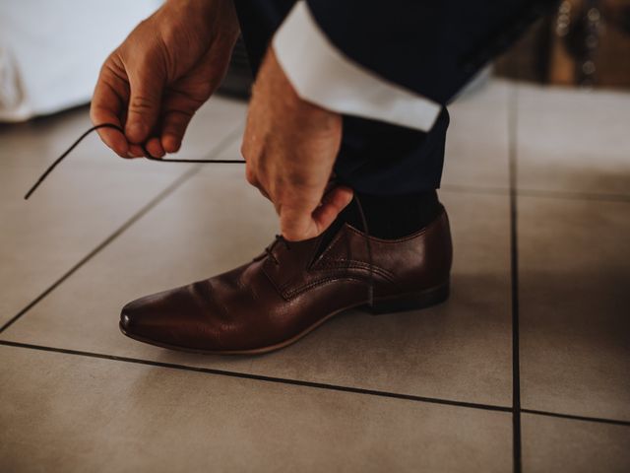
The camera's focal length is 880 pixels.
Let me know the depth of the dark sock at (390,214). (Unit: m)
Close to 0.757 m.

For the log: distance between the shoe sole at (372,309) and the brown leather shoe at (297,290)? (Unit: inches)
It comes to 3.2 in.

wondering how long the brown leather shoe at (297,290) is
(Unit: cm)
My estimate is 28.7 cm.

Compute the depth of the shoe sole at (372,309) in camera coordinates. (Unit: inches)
The shoe sole at (372,309) sits about 31.2 in away.

